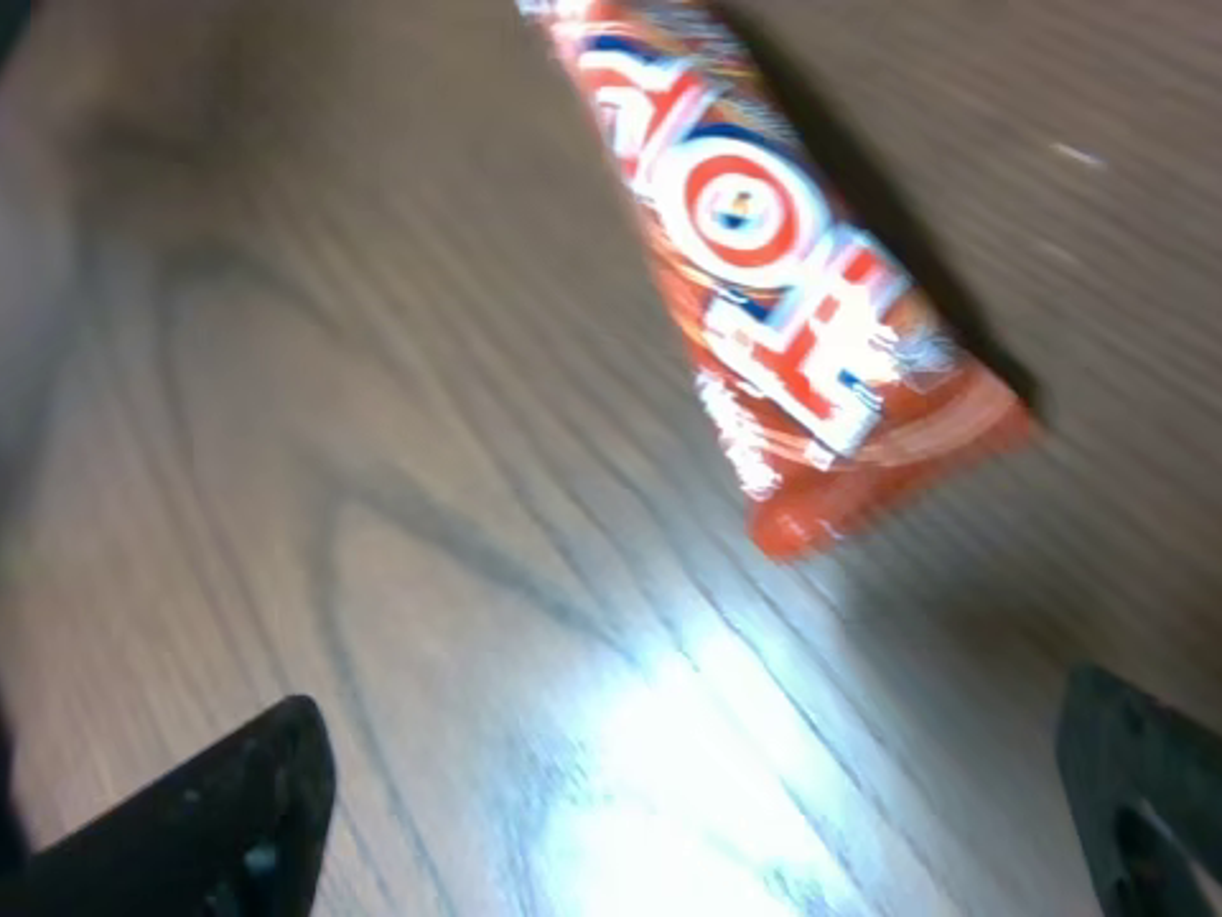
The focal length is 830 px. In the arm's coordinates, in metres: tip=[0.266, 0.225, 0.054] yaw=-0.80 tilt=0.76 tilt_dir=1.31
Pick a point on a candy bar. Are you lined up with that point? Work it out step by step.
Candy bar: pixel (775, 291)
Spot straight below the gripper: (832, 711)
Error right in the picture ≈ 0.000 m
Error up in the picture ≈ 0.073 m
Picture right, in the arm's axes = (cos(yaw), sin(yaw)) = (cos(-0.80), sin(-0.80)) = (0.697, -0.717)
Picture up, in the arm's axes = (-sin(yaw), cos(yaw)) = (0.717, 0.697)
Move = error right × picture right + error up × picture up = 0.000 × (0.697, -0.717) + 0.073 × (0.717, 0.697) = (0.052, 0.051) m
Goal = tip + move = (0.266, 0.225) + (0.052, 0.051) = (0.318, 0.276) m
Distance to move = √(0.052² + 0.051²) = 0.073 m
Lined up (within 0.02 m)? 0.073 ≥ 0.02, so no
